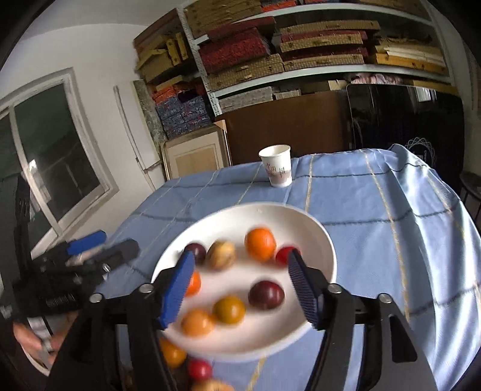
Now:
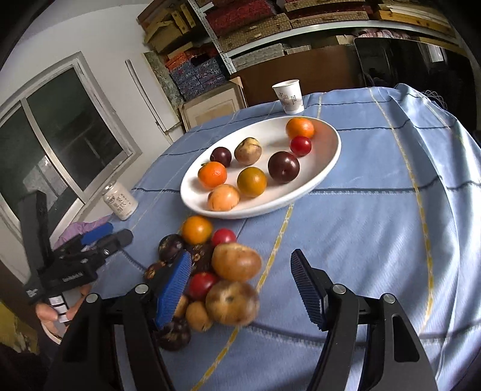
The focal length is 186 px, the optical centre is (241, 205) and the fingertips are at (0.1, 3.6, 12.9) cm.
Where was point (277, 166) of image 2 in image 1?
[258, 297]
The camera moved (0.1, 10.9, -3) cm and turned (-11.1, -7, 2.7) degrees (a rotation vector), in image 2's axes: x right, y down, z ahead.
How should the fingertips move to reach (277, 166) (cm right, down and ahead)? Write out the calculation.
Same point in image 1: (258, 297)
Lens distortion: too large to triangulate
Depth by eye ≈ 21.8 cm
Right of the camera ≈ 4.3 cm
Down from the camera ≈ -4.7 cm
From the fingertips = (right, down, depth) - fingertips = (4.3, -4.7, 21.8) - (0.1, 3.6, 12.9) = (4.2, -8.3, 8.9) cm
Between the fingers? no
